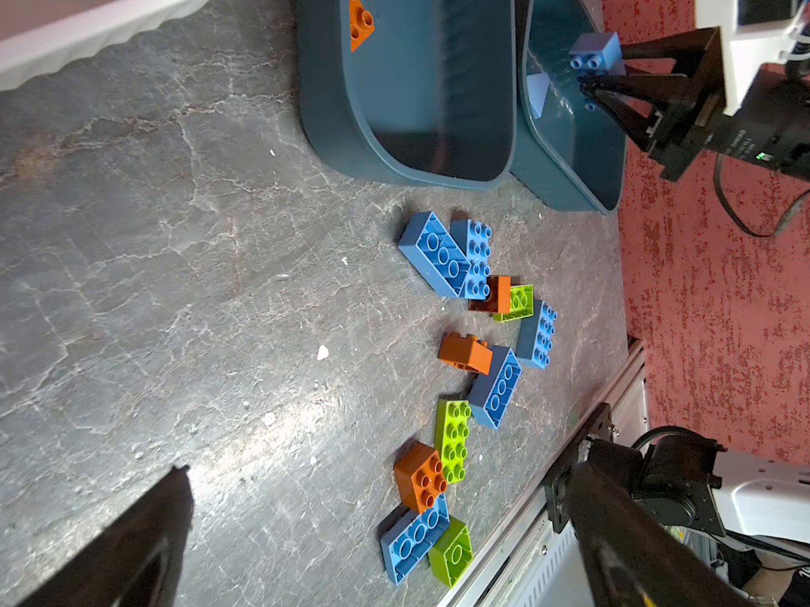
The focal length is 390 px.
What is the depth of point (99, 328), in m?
0.176
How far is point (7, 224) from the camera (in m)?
0.156
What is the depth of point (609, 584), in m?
0.081
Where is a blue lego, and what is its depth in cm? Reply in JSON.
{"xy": [417, 531], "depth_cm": 30.9}
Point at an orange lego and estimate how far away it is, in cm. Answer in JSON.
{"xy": [421, 482], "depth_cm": 28.7}
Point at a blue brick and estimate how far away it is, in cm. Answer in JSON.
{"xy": [429, 246], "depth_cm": 30.5}
